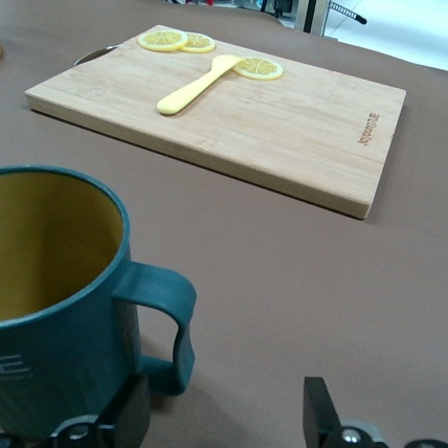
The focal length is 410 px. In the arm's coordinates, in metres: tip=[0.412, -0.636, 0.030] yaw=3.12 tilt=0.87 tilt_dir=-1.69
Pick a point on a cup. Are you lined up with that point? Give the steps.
Cup: pixel (7, 304)
Going straight down, the gripper lands at: (220, 444)
Gap right in the picture ≈ -0.108 m
Gap up in the picture ≈ 0.052 m
Picture right, in the arm's axes = (cos(yaw), sin(yaw)) = (cos(3.12), sin(3.12)) = (-1.000, 0.022)
Picture up, in the arm's axes = (-sin(yaw), cos(yaw)) = (-0.022, -1.000)
Move = gap right · picture right + gap up · picture up = -0.108 · (-1.000, 0.022) + 0.052 · (-0.022, -1.000) = (0.107, -0.054) m
Goal = tip + move = (0.412, -0.636) + (0.107, -0.054) = (0.519, -0.690) m
Distance to move = √(0.107² + (-0.054)²) = 0.120 m
Lined up (within 0.02 m)? 0.120 ≥ 0.02, so no
